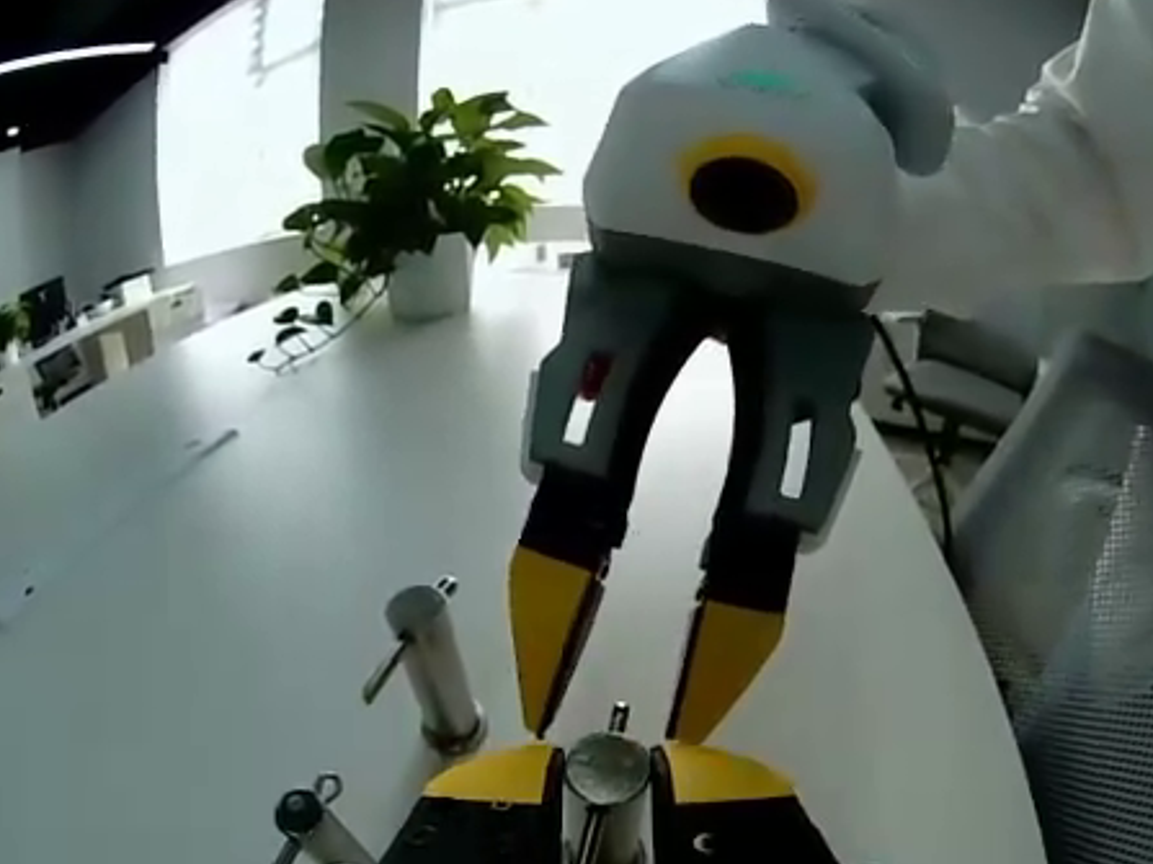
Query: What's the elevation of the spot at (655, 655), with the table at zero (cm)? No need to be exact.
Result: Approximately 0 centimetres
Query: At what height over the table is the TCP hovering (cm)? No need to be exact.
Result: Approximately 6 centimetres
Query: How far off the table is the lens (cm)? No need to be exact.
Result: Approximately 18 centimetres
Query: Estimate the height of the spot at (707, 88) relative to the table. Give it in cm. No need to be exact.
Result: Approximately 20 centimetres
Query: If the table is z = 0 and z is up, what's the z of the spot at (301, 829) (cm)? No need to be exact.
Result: Approximately 6 centimetres
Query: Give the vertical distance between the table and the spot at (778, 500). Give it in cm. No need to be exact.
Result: Approximately 11 centimetres
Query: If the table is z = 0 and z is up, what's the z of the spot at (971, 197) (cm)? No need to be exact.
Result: Approximately 20 centimetres
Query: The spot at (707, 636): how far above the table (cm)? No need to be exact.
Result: Approximately 8 centimetres
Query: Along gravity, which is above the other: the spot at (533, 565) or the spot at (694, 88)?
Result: The spot at (694, 88)
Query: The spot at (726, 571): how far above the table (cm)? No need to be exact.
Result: Approximately 9 centimetres
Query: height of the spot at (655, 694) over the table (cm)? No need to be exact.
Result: Approximately 0 centimetres
